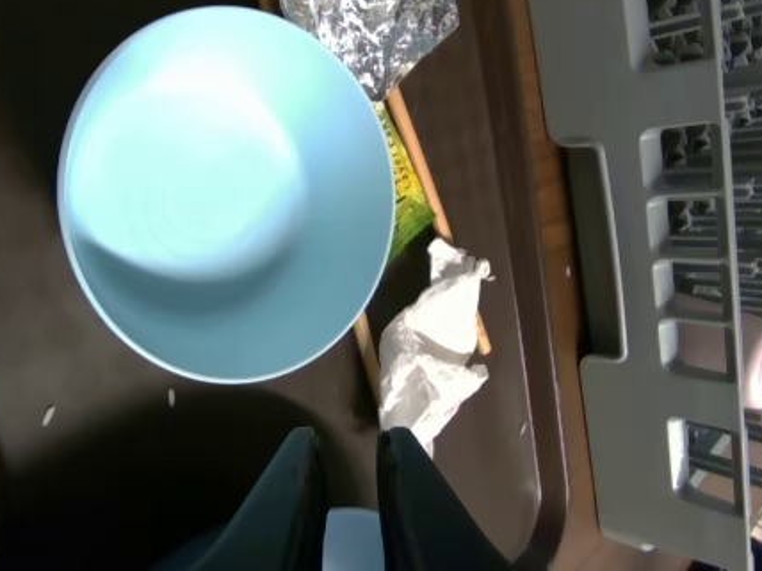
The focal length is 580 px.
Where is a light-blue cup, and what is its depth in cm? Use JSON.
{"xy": [226, 178], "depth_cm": 22.8}
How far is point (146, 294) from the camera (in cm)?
20.8
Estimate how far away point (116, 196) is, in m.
0.20
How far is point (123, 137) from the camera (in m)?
0.20
